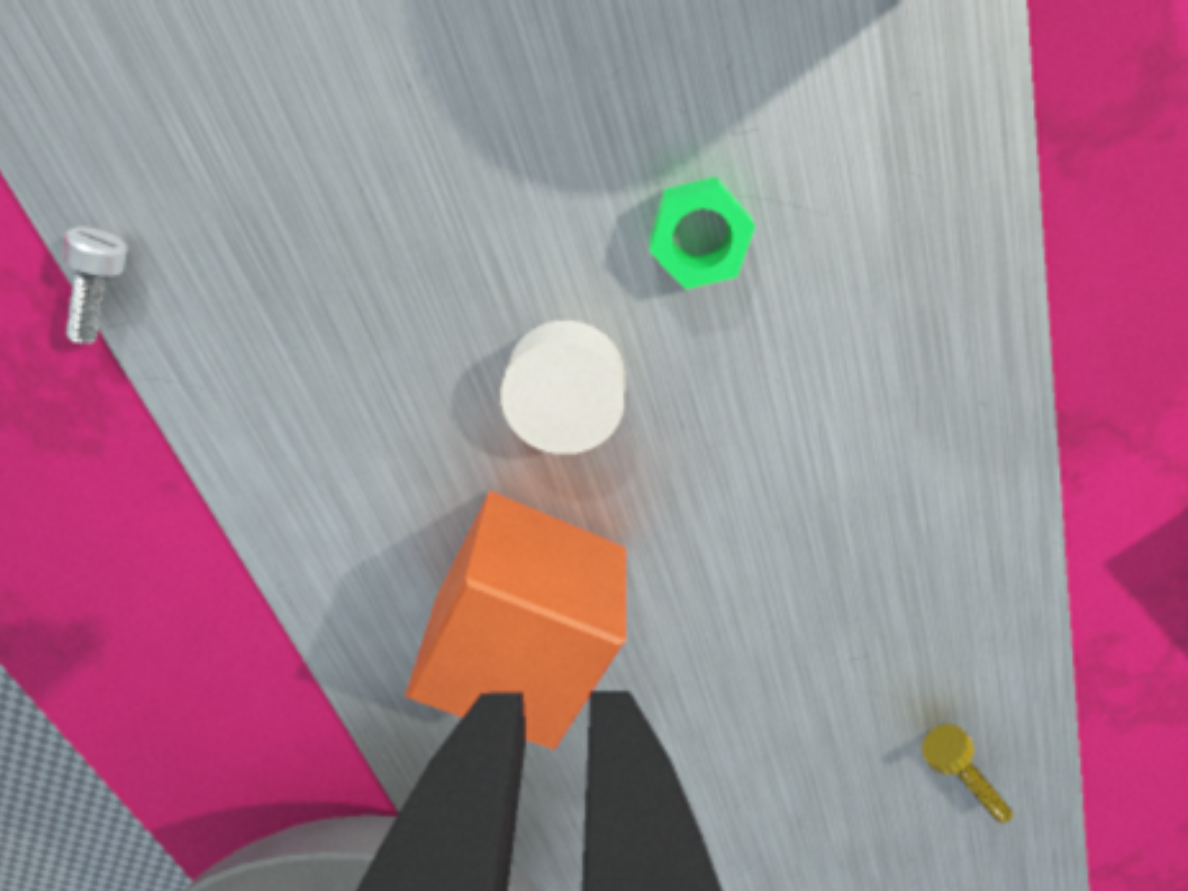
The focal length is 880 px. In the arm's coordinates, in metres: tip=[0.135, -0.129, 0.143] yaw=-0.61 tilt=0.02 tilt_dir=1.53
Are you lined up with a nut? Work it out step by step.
Nut: pixel (717, 258)
Spot straight below the gripper: (596, 320)
Error right in the image: about 0.035 m
Error up in the image: about 0.022 m
Image right, in the arm's axes = (cos(yaw), sin(yaw)) = (cos(-0.61), sin(-0.61)) = (0.820, -0.573)
Image up, in the arm's axes = (-sin(yaw), cos(yaw)) = (0.573, 0.820)
Move = error right * image right + error up * image up = 0.035 * (0.820, -0.573) + 0.022 * (0.573, 0.820) = (0.041, -0.002) m
Target = tip + move = (0.135, -0.129) + (0.041, -0.002) = (0.176, -0.131) m
Length of the move = sqrt(0.041^2 + (-0.002)^2) = 0.041 m
Lined up (within 0.02 m)? 0.041 >= 0.02, so no
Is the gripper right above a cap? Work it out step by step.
Cap: pixel (563, 389)
Spot straight below the gripper: (596, 320)
Error right in the image: about -0.010 m
Error up in the image: about -0.014 m
Image right, in the arm's axes = (cos(yaw), sin(yaw)) = (cos(-0.61), sin(-0.61)) = (0.820, -0.573)
Image up, in the arm's axes = (-sin(yaw), cos(yaw)) = (0.573, 0.820)
Move = error right * image right + error up * image up = -0.010 * (0.820, -0.573) + (-0.014) * (0.573, 0.820) = (-0.016, -0.006) m
Target = tip + move = (0.135, -0.129) + (-0.016, -0.006) = (0.119, -0.135) m
Length of the move = sqrt((-0.016)^2 + (-0.006)^2) = 0.017 m
Lined up (within 0.02 m)? 0.017 < 0.02, so yes
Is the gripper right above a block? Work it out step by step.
Block: pixel (524, 617)
Spot straight below the gripper: (596, 320)
Error right in the image: about -0.021 m
Error up in the image: about -0.072 m
Image right, in the arm's axes = (cos(yaw), sin(yaw)) = (cos(-0.61), sin(-0.61)) = (0.820, -0.573)
Image up, in the arm's axes = (-sin(yaw), cos(yaw)) = (0.573, 0.820)
Move = error right * image right + error up * image up = -0.021 * (0.820, -0.573) + (-0.072) * (0.573, 0.820) = (-0.058, -0.047) m
Target = tip + move = (0.135, -0.129) + (-0.058, -0.047) = (0.077, -0.176) m
Length of the move = sqrt((-0.058)^2 + (-0.047)^2) = 0.075 m
Lined up (within 0.02 m)? 0.075 >= 0.02, so no
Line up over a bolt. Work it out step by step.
Bolt: pixel (88, 276)
Spot straight below the gripper: (596, 320)
Error right in the image: about -0.144 m
Error up in the image: about 0.017 m
Image right, in the arm's axes = (cos(yaw), sin(yaw)) = (cos(-0.61), sin(-0.61)) = (0.820, -0.573)
Image up, in the arm's axes = (-sin(yaw), cos(yaw)) = (0.573, 0.820)
Move = error right * image right + error up * image up = -0.144 * (0.820, -0.573) + 0.017 * (0.573, 0.820) = (-0.108, 0.096) m
Target = tip + move = (0.135, -0.129) + (-0.108, 0.096) = (0.027, -0.033) m
Length of the move = sqrt((-0.108)^2 + 0.096^2) = 0.144 m
Lined up already (within 0.02 m)? 0.144 >= 0.02, so no
